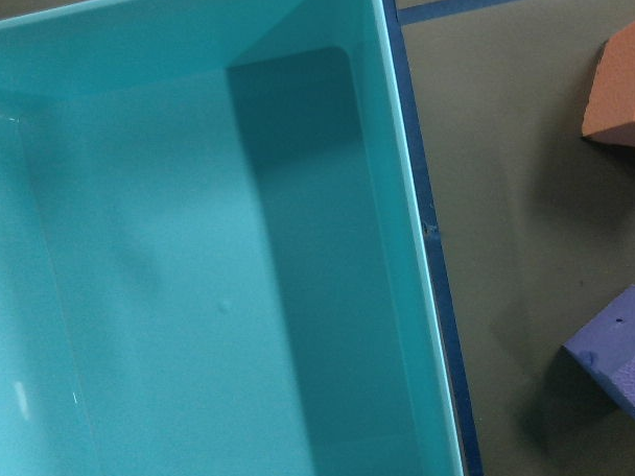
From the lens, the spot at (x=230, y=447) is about 33 cm away.
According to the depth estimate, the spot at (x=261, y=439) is 33 cm from the camera.
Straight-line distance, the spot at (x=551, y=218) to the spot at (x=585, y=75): 9 cm.
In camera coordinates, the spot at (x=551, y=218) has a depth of 31 cm.
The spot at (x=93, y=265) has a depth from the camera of 33 cm.
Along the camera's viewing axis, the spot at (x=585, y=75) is 30 cm out.
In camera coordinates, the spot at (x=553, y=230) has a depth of 31 cm.
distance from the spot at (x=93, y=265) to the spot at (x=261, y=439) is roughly 16 cm
